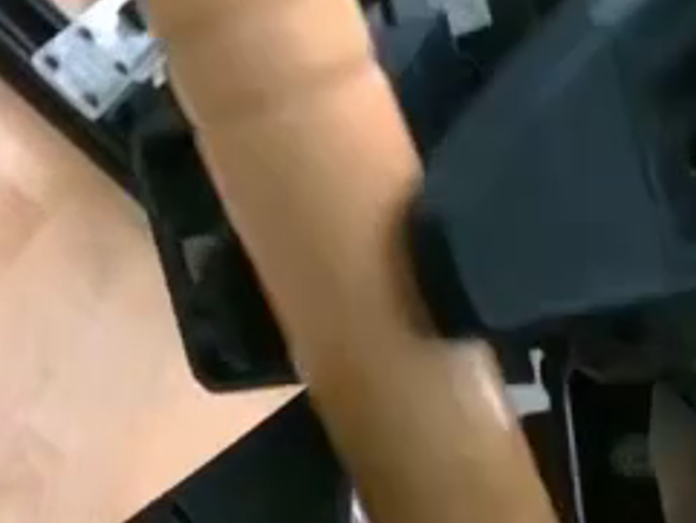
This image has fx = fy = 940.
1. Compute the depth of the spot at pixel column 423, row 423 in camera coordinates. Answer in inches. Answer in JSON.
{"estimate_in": 3.2}
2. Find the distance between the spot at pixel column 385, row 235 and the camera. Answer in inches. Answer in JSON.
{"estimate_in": 3.1}
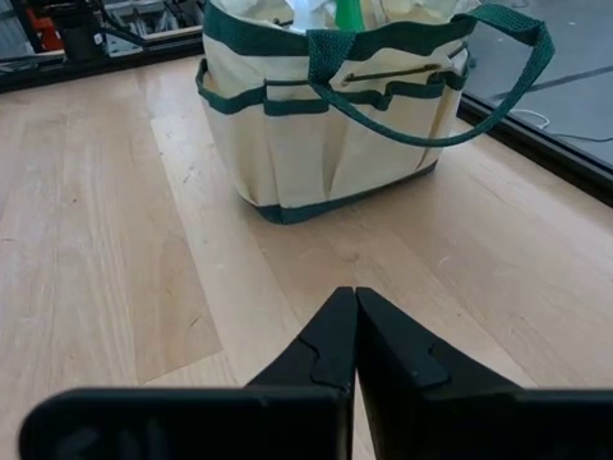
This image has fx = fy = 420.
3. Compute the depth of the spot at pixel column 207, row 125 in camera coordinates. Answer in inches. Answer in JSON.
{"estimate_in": 18.2}
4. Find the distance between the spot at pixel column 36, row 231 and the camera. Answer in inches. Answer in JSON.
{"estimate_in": 13.2}
